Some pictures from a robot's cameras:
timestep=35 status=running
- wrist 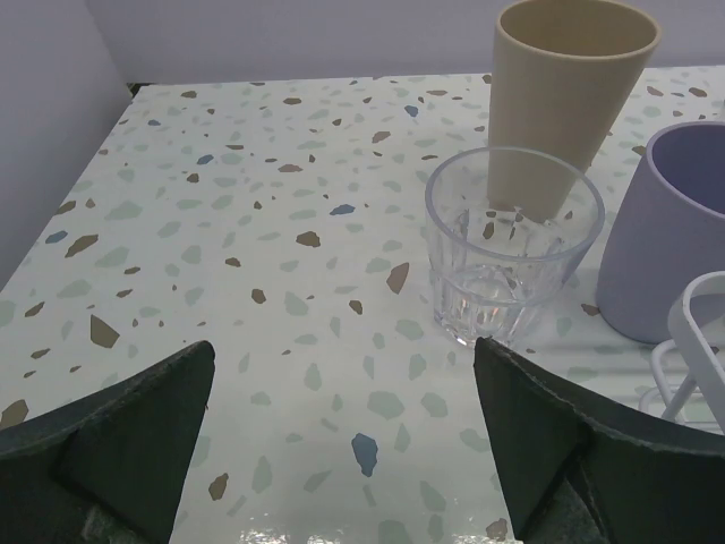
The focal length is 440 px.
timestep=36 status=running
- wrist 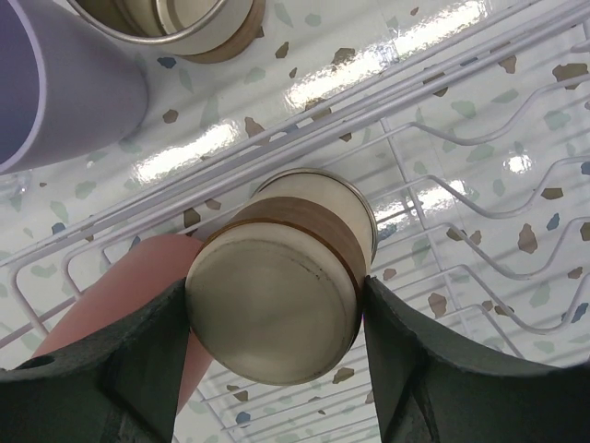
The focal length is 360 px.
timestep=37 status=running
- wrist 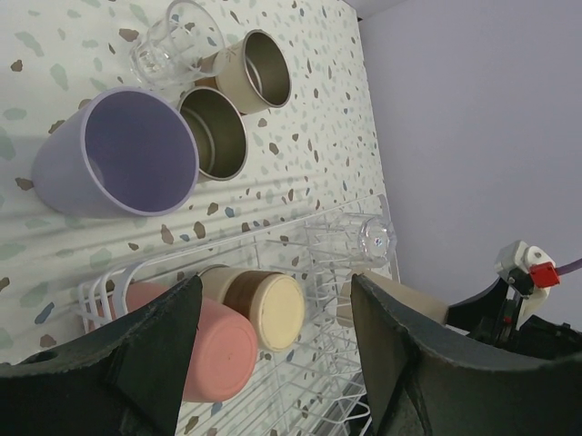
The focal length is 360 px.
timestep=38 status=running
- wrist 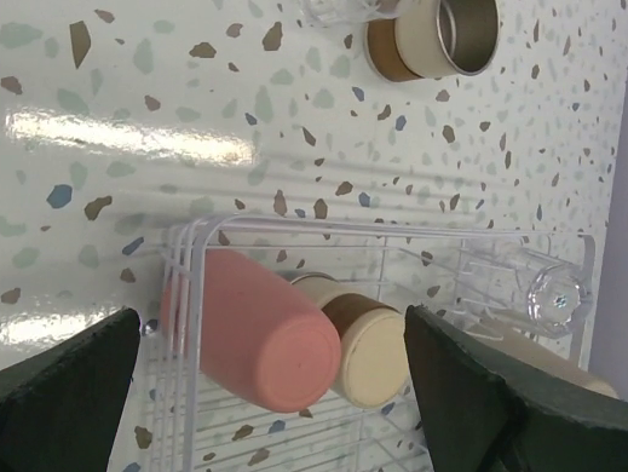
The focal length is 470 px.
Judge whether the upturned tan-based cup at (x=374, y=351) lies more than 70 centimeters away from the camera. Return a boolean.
false
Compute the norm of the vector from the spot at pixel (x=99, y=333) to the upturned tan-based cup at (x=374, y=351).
approx. 20.3 centimeters
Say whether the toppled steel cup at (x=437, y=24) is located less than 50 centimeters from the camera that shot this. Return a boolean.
true
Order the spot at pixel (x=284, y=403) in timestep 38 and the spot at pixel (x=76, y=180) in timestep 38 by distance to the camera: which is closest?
the spot at pixel (x=284, y=403) in timestep 38
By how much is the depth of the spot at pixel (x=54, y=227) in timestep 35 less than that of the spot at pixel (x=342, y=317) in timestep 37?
12.8 centimeters
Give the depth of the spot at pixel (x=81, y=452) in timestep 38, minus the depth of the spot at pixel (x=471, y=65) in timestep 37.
-63.7 centimeters
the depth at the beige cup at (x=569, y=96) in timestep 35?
approx. 23.4 centimeters
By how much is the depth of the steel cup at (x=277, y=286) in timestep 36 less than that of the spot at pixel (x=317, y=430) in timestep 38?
30.4 centimeters
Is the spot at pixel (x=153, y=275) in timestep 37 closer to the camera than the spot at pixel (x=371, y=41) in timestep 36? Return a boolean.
false
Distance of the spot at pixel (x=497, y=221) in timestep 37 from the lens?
approx. 75.8 centimeters
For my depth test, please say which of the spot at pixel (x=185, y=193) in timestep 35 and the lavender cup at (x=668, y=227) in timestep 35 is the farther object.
the spot at pixel (x=185, y=193) in timestep 35
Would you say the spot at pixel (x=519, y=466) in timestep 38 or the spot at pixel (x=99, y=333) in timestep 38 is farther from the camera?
the spot at pixel (x=99, y=333) in timestep 38
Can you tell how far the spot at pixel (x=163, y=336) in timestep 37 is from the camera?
approx. 10.1 centimeters
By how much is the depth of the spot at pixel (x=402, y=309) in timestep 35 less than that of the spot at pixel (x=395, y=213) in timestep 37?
59.9 centimeters
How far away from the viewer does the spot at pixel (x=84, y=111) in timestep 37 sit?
approx. 18.8 centimeters
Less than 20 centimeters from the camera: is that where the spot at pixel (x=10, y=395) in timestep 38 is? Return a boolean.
true
